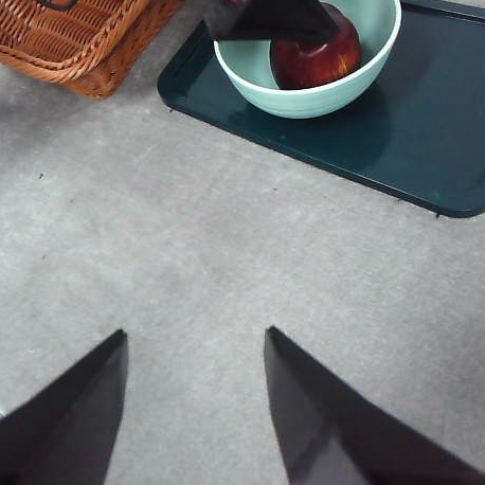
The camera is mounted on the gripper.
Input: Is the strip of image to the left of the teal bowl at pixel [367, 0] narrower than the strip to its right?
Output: no
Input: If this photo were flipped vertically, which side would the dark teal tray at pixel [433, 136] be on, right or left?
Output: right
